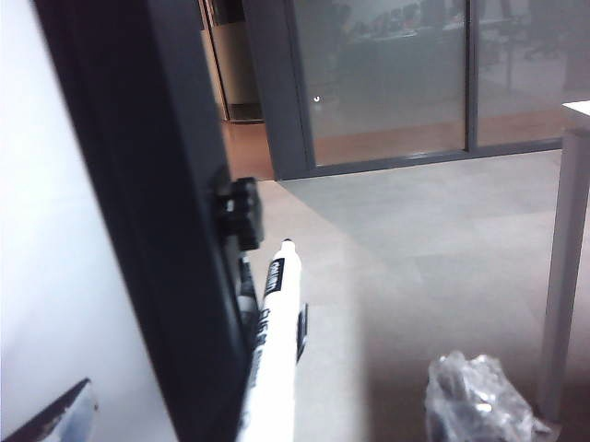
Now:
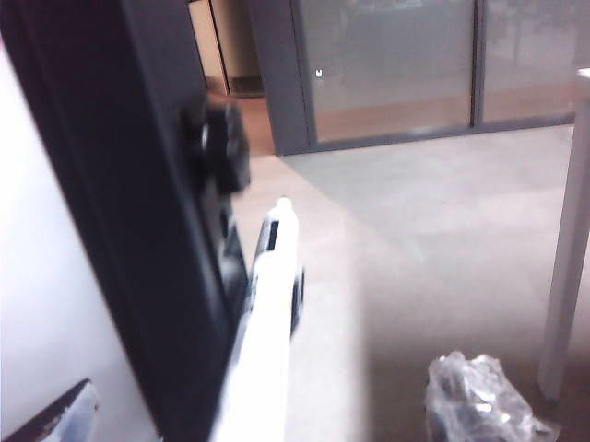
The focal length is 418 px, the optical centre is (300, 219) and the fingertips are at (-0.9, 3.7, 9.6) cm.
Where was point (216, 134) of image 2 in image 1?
[238, 204]
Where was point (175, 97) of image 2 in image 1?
[209, 174]
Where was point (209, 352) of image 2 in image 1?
[232, 374]
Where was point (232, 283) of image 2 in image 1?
[247, 313]
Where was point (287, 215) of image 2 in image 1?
[291, 257]
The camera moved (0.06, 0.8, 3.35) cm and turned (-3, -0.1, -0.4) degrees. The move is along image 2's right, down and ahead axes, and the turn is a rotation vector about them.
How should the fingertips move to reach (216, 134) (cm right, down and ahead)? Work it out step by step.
In image 1: (238, 204)
Lens distortion: small
Corrected for the turn = (238, 204) rotated by (3, 0.1, 0.4) degrees = (239, 182)
Parallax in y = 182 - 134 = 48 px
Pixels from centre = 182 - 219 = -37 px
Depth = (focal length * move down - pixels from centre * move ahead) / parallax = (418 * 0.8 - (-37) * 3.35) / 48 = (334.4 - (-123.95)) / 48 = 458.35 / 48 = 9.5 cm
Right of the camera = (x - centre x) * depth / focal length = (216 - 300) * 9.5 / 418 = -1.9 cm
Down from the camera = (y - centre y) * depth / focal length = (134 - 219) * 9.5 / 418 = -1.9 cm
From the fingertips = (right, down, depth) - fingertips = (-1.9, -1.9, 9.5) - (-0.9, 3.7, 9.6) = (-1.0, -5.6, -0.1) cm
Would the fingertips close on that exact spot? no
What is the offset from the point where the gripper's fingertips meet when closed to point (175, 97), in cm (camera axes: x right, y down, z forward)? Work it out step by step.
In image 1: (209, 174)
Lens distortion: small
Corrected for the turn = (209, 174) rotated by (3, 0.1, 0.4) degrees = (210, 151)
Parallax in y = 151 - 97 = 54 px
Pixels from centre = 151 - 219 = -68 px
Depth = (focal length * move down - pixels from centre * move ahead) / parallax = (418 * 0.8 - (-68) * 3.35) / 54 = (334.4 - (-227.8)) / 54 = 562.2 / 54 = 10.4 cm
Right of the camera = (x - centre x) * depth / focal length = (175 - 300) * 10.4 / 418 = -3.1 cm
Down from the camera = (y - centre y) * depth / focal length = (97 - 219) * 10.4 / 418 = -3.0 cm
From the fingertips = (right, down, depth) - fingertips = (-3.1, -3.0, 10.4) - (-0.9, 3.7, 9.6) = (-2.2, -6.7, 0.8) cm
Would the fingertips close on that exact spot? no
